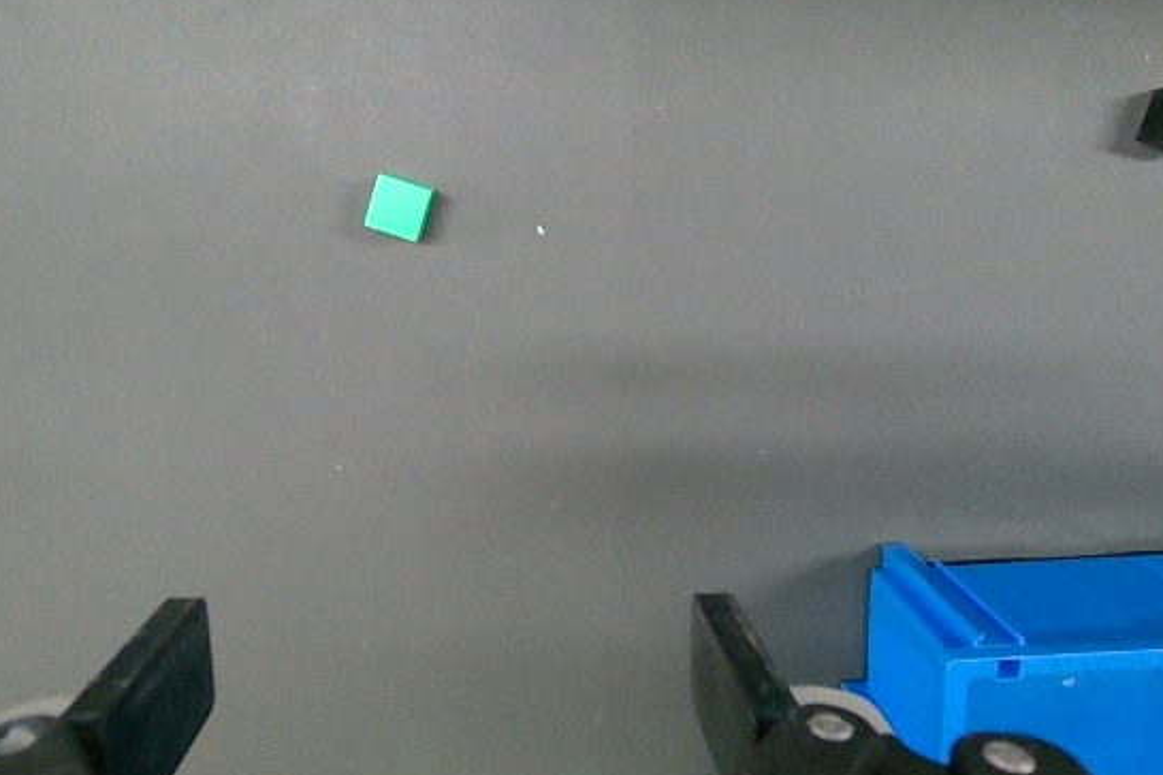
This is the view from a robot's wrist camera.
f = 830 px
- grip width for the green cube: 42 millimetres
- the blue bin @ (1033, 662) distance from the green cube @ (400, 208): 467 millimetres
